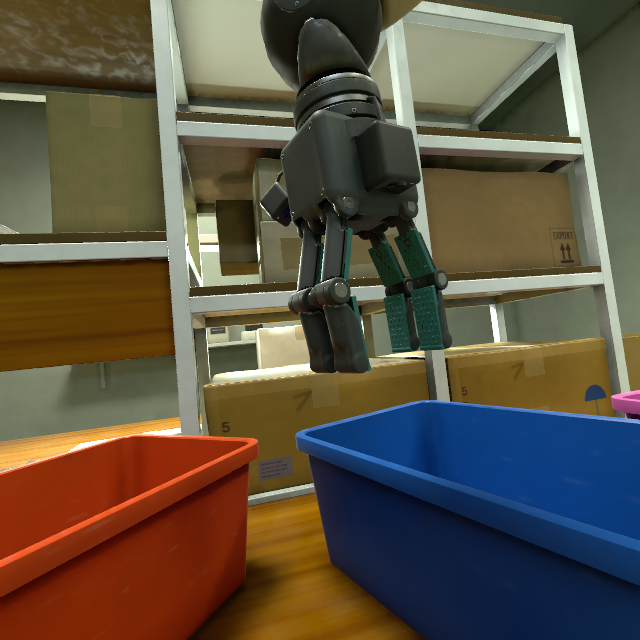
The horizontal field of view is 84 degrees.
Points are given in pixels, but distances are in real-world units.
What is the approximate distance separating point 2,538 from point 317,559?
32.7 cm

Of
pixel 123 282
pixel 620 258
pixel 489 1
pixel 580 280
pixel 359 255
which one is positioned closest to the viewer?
pixel 123 282

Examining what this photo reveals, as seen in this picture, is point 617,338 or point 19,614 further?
point 617,338

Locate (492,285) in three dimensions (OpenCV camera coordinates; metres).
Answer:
(0.346, -0.069, 0.706)

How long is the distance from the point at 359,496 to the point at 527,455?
8.51 inches

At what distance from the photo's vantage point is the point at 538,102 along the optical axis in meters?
2.744

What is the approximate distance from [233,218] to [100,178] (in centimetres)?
26.6

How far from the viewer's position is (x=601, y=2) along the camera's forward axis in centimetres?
204.0

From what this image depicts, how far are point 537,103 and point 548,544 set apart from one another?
138.77 inches

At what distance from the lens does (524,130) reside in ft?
9.476

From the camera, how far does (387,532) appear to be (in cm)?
29.9

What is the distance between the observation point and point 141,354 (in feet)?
1.798

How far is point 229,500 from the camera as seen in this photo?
0.354 metres

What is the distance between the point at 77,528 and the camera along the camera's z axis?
0.728 feet

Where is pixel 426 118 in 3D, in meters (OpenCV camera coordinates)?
(0.333, -0.630, 1.100)

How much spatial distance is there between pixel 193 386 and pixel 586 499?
514 millimetres

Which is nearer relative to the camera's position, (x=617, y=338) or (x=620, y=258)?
(x=617, y=338)

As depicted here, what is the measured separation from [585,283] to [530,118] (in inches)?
110.37

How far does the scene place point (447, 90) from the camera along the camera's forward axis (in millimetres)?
1007

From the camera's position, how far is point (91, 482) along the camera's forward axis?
1.437 feet

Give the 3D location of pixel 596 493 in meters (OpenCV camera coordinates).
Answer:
(0.273, 0.172, 0.348)

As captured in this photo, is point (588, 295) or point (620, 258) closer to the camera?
point (620, 258)

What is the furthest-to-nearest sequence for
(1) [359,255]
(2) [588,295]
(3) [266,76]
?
1. (2) [588,295]
2. (3) [266,76]
3. (1) [359,255]
